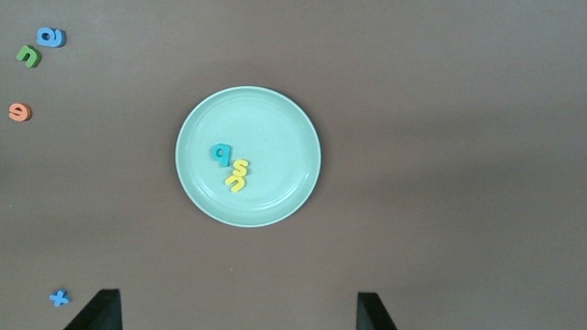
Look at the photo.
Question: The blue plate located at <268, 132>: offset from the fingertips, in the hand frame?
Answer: right 1.3 centimeters, up 4.5 centimeters, forward 40.5 centimeters

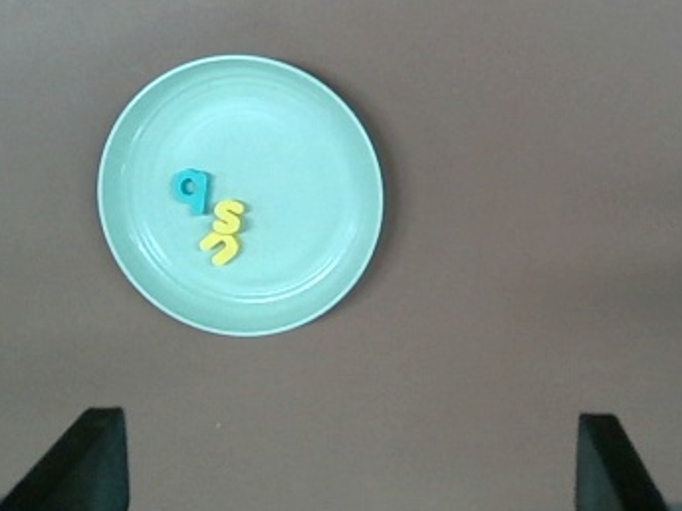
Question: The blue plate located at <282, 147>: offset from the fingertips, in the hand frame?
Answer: left 7.6 centimeters, up 1.8 centimeters, forward 38.7 centimeters

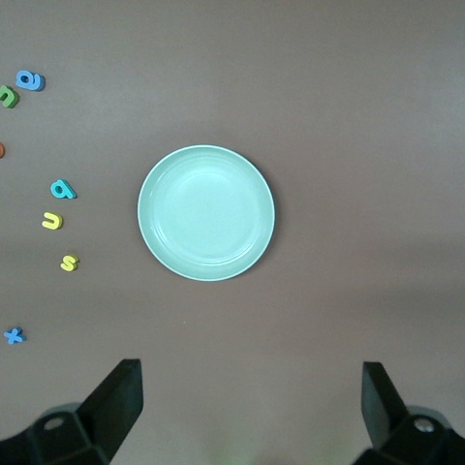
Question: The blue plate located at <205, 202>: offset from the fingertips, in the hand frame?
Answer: left 9.7 centimeters, up 6.0 centimeters, forward 40.6 centimeters

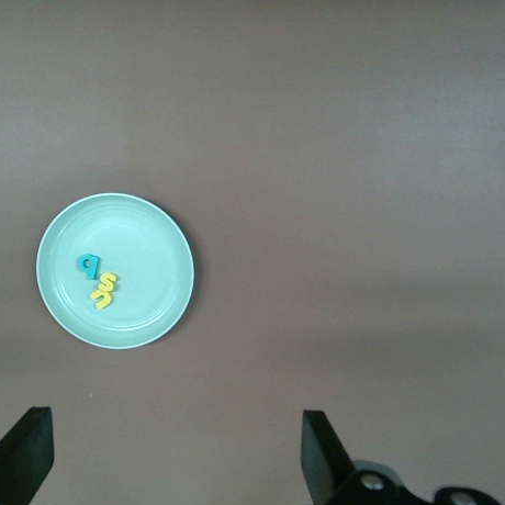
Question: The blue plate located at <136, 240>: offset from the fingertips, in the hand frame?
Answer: left 7.8 centimeters, up 4.6 centimeters, forward 38.9 centimeters

